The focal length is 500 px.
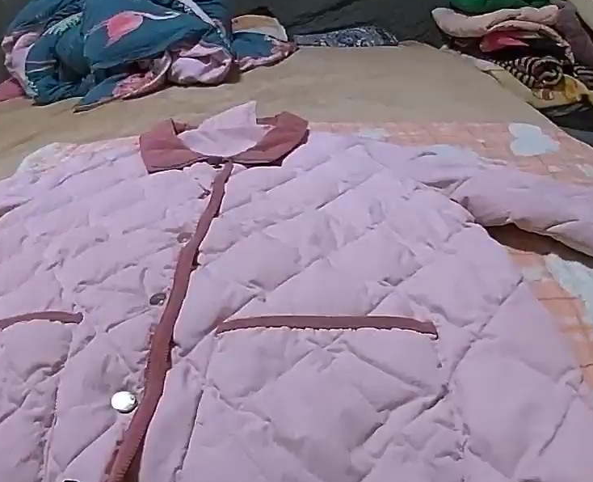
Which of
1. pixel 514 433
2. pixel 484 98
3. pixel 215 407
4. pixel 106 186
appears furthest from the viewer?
pixel 484 98

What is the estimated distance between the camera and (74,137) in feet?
3.15

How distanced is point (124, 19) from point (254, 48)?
0.42 meters

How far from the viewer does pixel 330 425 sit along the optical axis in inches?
9.71

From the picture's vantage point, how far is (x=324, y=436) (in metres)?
0.24

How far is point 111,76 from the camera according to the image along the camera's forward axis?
1282 millimetres

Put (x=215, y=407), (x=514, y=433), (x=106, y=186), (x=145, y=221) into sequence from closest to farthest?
(x=514, y=433)
(x=215, y=407)
(x=145, y=221)
(x=106, y=186)

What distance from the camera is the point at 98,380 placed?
278 millimetres

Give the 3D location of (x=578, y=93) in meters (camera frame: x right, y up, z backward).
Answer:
(0.982, 0.579, -1.520)

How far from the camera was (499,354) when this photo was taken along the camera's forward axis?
0.28 metres

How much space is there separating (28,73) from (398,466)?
1.72 metres

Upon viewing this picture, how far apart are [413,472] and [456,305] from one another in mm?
135

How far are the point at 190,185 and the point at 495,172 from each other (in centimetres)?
34.2

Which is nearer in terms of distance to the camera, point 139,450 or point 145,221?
point 139,450

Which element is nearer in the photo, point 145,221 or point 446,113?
point 145,221

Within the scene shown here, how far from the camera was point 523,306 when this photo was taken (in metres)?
0.32

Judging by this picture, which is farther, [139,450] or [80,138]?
[80,138]

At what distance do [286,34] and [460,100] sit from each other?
1202 mm

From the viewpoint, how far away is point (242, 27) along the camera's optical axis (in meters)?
1.87

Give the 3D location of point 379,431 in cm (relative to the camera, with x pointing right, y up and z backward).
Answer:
(4.4, -9.9, -24.4)

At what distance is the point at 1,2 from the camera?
1.92 metres

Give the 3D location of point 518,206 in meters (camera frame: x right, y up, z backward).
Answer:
(0.215, 0.041, -0.453)

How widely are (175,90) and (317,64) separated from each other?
1.471 ft
